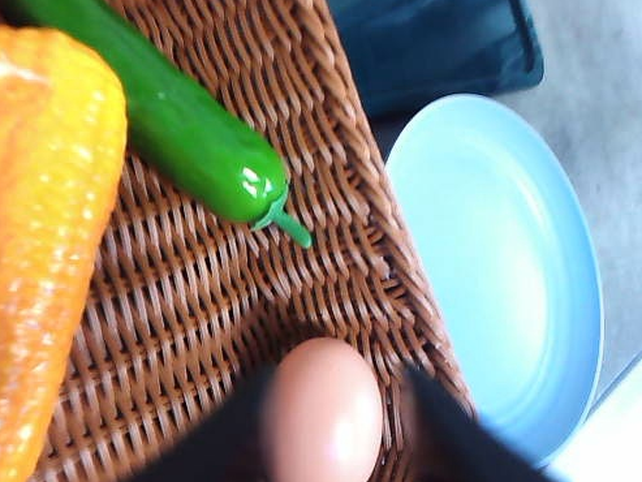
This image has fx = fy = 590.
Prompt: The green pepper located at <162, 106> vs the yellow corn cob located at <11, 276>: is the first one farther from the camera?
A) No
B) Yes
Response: B

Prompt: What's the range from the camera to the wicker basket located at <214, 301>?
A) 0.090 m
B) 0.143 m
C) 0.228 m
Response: C

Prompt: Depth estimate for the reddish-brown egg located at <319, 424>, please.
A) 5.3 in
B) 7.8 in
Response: B

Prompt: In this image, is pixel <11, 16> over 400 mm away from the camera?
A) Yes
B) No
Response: B

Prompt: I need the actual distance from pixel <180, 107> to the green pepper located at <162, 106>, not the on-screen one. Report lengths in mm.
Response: 6 mm

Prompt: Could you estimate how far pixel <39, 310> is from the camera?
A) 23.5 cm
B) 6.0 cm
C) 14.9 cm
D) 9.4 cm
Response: C

